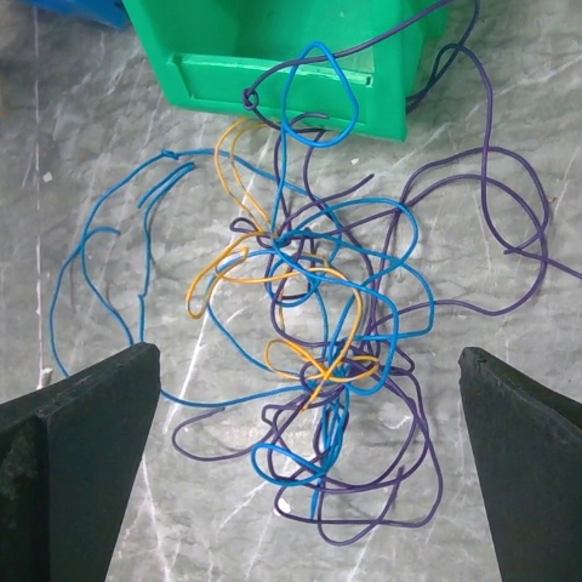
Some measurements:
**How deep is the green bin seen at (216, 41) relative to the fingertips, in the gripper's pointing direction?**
roughly 17.8 centimeters

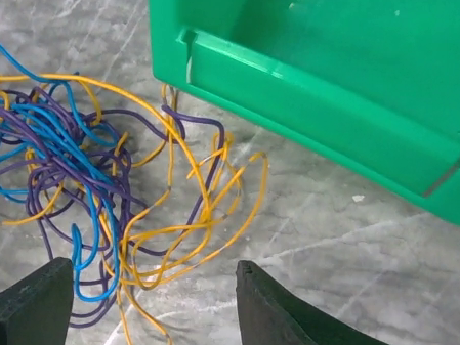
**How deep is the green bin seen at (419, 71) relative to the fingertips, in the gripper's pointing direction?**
roughly 6.6 centimeters

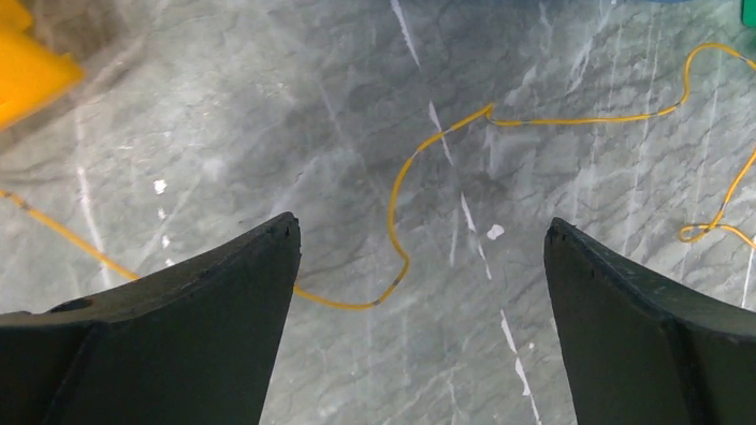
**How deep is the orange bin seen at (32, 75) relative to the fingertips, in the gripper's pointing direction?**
roughly 1.0 centimeters

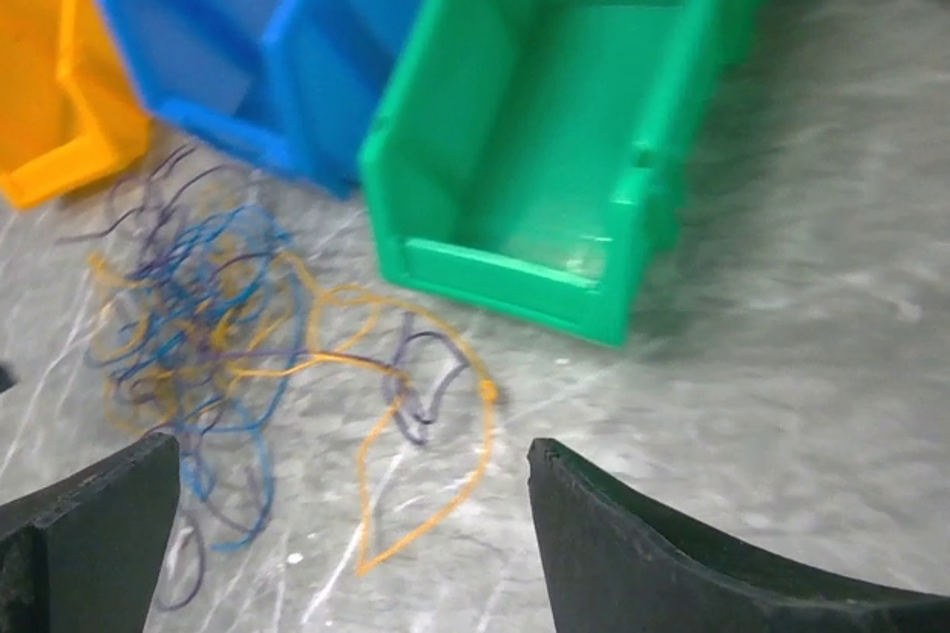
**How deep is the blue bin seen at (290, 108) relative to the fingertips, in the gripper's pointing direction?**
roughly 20.3 centimeters

